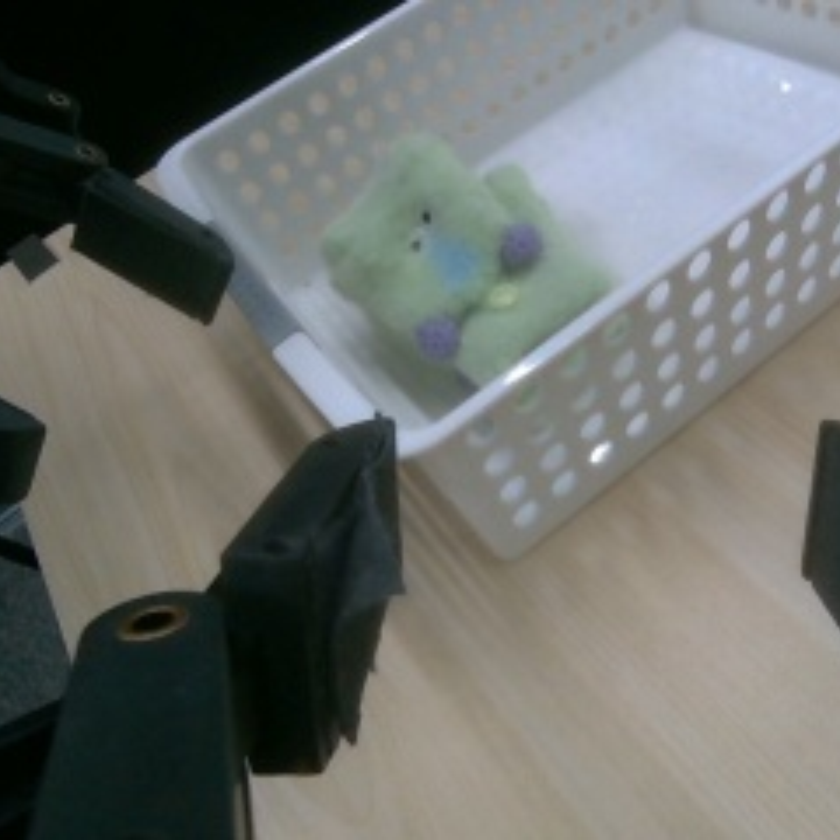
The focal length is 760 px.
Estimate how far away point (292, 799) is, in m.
0.224
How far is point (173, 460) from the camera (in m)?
0.319
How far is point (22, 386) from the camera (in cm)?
37.9
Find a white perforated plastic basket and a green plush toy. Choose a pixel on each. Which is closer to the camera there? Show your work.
White perforated plastic basket: pixel (750, 138), depth ≈ 33.2 cm
Green plush toy: pixel (449, 253), depth ≈ 27.1 cm
Comparison: 27.1 < 33.2
Answer: green plush toy
